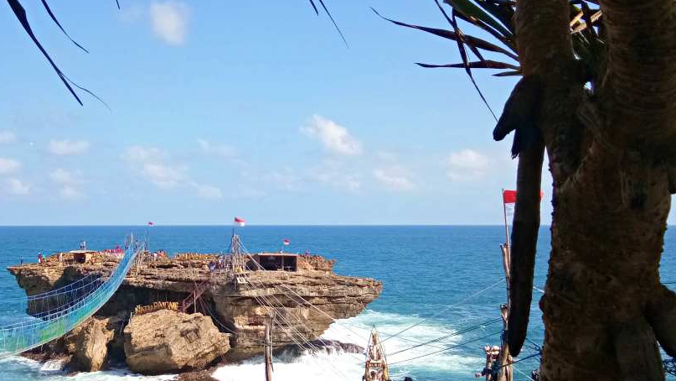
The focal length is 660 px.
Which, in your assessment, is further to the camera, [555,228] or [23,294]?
[23,294]

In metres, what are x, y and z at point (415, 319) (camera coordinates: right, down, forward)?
(5.27, 8.99, 46.45)

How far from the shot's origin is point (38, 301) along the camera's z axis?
3243 cm

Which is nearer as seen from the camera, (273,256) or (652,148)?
(652,148)

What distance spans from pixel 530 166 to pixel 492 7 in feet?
3.07

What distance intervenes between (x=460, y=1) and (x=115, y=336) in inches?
1143

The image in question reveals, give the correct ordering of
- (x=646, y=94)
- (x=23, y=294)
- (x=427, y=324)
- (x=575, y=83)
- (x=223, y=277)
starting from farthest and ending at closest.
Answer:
(x=23, y=294)
(x=427, y=324)
(x=223, y=277)
(x=575, y=83)
(x=646, y=94)

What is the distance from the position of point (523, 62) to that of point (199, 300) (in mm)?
27720

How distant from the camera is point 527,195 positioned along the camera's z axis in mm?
2183

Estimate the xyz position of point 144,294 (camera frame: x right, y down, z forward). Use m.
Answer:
(-8.88, 4.76, 29.36)

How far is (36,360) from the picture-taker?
30.3m

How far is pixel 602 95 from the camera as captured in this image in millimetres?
1853

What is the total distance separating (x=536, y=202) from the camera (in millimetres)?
2194

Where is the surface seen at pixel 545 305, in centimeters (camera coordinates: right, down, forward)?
(62, 35, 204)

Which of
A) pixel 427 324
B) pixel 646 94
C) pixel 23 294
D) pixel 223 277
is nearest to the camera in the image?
pixel 646 94

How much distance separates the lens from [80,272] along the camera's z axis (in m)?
31.3

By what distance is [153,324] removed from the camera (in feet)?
88.1

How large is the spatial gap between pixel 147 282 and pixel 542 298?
2857 cm

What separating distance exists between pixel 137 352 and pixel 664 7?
26.5 metres

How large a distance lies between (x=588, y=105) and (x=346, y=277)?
2852cm

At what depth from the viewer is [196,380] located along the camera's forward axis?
25.1 meters

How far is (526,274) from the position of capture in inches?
86.5
